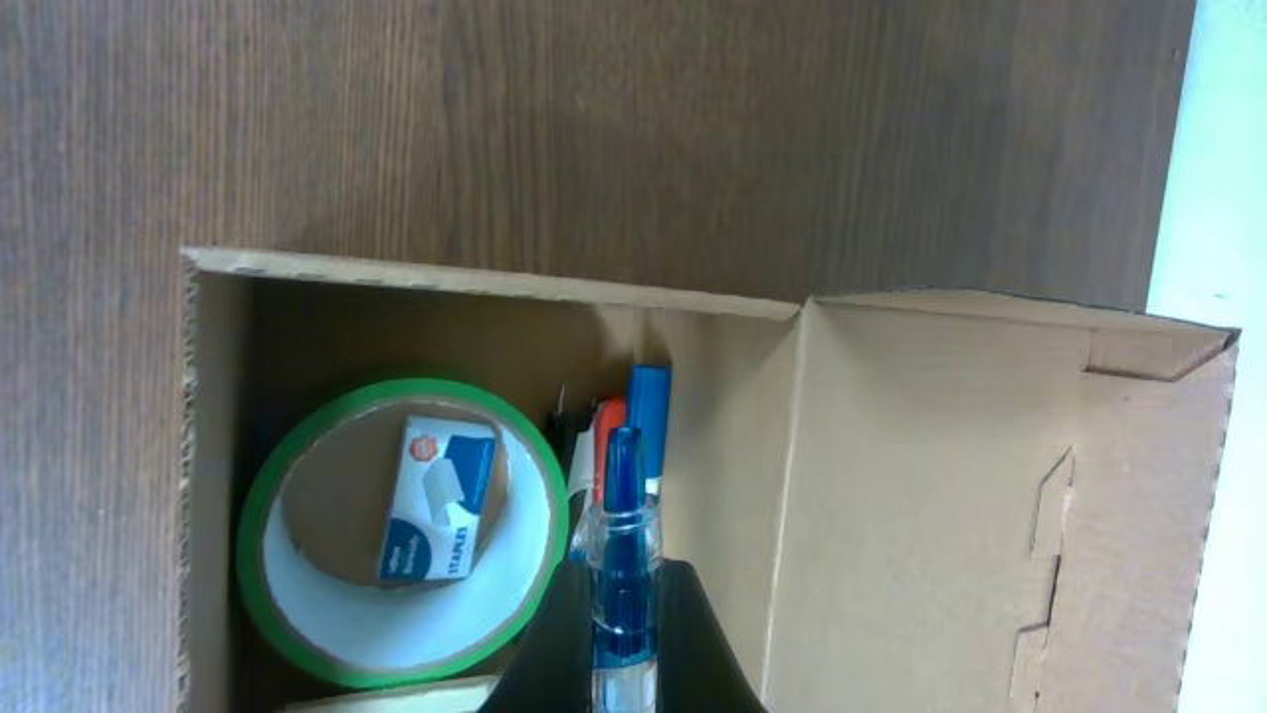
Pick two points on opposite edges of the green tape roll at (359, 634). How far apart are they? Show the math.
True size ≈ 8.9 cm
Edge pixels: (236, 550), (565, 513)
Size in pixels = sqrt((565 - 236)^2 + (550 - 513)^2) = 331 px
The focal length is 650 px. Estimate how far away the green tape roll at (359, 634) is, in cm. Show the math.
Depth = focal length * true size / size in pixels = 650 * 8.9 / 331 = 17.5 cm
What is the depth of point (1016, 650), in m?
0.225
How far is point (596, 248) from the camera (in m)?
0.250
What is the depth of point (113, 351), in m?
0.191
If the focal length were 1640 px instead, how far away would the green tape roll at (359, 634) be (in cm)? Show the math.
Depth = focal length * true size / size in pixels = 1640 * 8.9 / 331 = 44.1 cm
